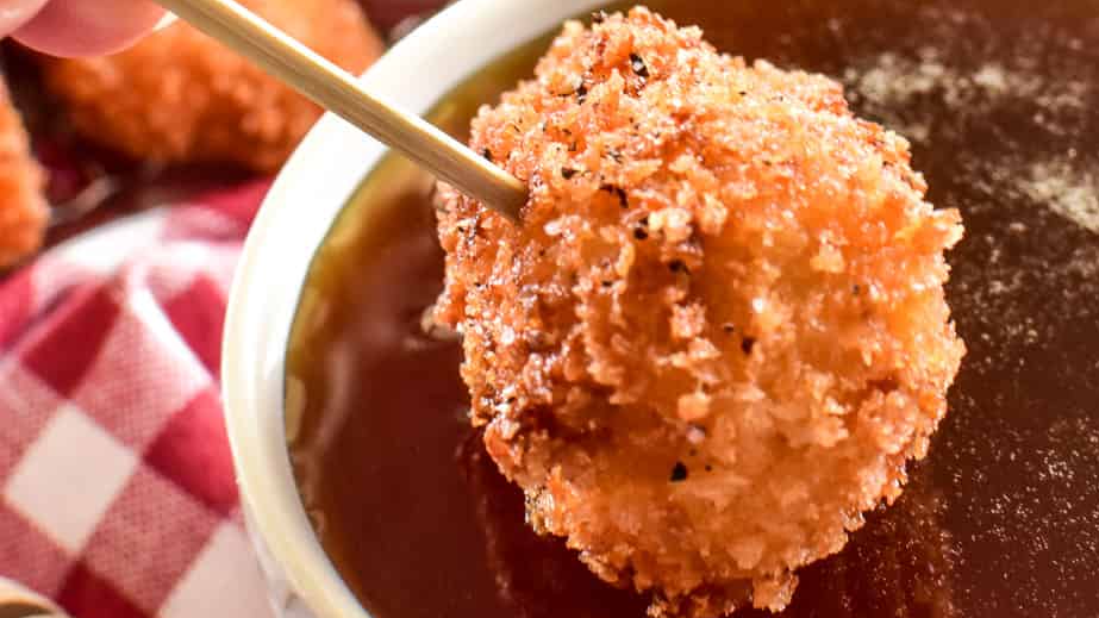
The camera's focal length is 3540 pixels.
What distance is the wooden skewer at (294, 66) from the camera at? 250 mm
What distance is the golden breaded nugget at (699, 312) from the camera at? 250 mm
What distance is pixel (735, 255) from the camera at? 252 mm
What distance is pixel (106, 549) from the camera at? 310 mm
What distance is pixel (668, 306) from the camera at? 250 mm
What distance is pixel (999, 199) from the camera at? 284 mm
